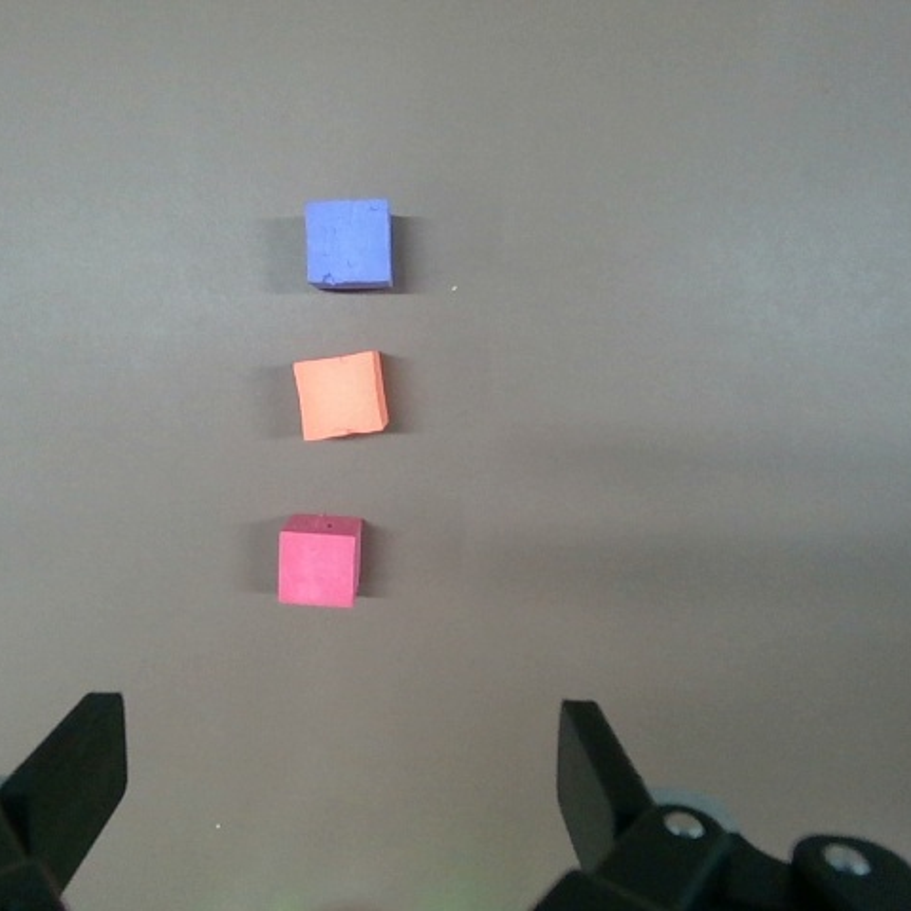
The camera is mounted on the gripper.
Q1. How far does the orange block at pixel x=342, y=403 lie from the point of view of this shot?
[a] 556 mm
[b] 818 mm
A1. [a]

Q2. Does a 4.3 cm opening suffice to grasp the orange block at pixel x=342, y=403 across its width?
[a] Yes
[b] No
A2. [b]

